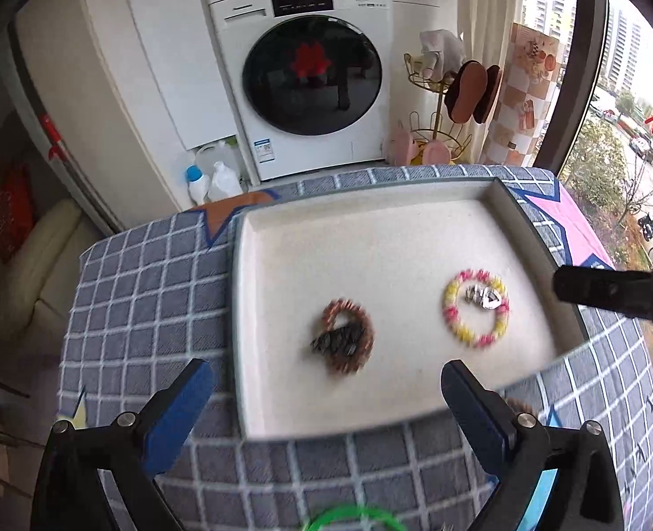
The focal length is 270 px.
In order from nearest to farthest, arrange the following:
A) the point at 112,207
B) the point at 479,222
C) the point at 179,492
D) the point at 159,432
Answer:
1. the point at 159,432
2. the point at 179,492
3. the point at 479,222
4. the point at 112,207

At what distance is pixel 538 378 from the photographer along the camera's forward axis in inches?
6.79

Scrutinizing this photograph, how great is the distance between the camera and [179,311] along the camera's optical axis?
0.246m

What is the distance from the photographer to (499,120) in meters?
0.608

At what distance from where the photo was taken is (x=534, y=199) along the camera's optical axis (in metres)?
0.293

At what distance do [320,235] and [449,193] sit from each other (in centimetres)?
15.4

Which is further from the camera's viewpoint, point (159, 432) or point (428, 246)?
point (428, 246)

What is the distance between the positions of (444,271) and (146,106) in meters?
0.964

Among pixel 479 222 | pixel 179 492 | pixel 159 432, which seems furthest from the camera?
pixel 479 222

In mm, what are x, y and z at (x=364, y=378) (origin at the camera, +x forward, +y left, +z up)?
(194, -29, -85)

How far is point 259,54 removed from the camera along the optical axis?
0.706 metres

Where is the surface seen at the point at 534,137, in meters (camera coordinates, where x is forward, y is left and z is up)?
(0.574, -0.609, 0.391)

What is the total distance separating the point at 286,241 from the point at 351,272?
0.076m

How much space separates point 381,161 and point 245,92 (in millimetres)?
688

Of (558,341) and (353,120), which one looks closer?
(558,341)

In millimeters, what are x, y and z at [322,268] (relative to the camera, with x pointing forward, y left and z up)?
(254, 3, -3)

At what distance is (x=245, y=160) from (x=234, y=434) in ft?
3.711

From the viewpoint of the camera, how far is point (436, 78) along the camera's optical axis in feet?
2.476

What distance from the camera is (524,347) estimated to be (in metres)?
0.188

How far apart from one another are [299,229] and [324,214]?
0.098ft

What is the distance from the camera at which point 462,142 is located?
103.9 centimetres

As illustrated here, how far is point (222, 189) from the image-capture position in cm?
95.5

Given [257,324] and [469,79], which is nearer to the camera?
[257,324]
